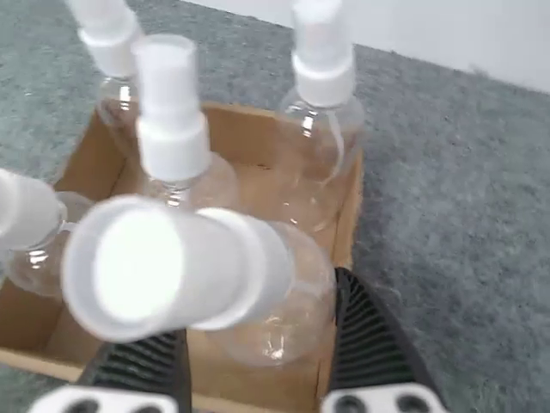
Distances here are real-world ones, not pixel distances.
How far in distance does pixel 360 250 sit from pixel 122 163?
213mm

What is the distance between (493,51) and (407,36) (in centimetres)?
8.3

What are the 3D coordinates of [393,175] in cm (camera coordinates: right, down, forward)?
(9.5, -2.8, 33.6)

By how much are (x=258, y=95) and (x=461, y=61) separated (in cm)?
21.3

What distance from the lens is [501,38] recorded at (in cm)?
36.5

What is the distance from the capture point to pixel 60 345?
0.261 metres

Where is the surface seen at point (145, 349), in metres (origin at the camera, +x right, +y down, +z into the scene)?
(-0.032, 0.034, 0.091)

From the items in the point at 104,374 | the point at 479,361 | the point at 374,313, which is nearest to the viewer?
the point at 104,374

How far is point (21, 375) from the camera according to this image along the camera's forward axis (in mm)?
248

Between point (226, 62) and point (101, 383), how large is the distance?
404 millimetres

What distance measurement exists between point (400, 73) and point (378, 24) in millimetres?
54

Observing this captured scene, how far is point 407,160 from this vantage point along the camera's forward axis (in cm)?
34.4

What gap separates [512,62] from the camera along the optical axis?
1.256 feet

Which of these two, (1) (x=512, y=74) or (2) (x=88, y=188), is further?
(1) (x=512, y=74)

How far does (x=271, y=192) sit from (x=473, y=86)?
23.8 centimetres

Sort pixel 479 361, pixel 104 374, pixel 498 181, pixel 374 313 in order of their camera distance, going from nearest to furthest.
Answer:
pixel 104 374
pixel 374 313
pixel 479 361
pixel 498 181

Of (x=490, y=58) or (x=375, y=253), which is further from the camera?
(x=490, y=58)

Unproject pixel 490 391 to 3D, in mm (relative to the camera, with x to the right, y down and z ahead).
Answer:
(134, 119, 251)

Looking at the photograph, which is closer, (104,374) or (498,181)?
(104,374)

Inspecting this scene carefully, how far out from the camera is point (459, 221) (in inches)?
12.43

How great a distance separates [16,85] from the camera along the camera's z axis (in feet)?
1.325

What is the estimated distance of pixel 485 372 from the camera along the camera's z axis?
0.842ft

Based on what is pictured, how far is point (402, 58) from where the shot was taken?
408 mm
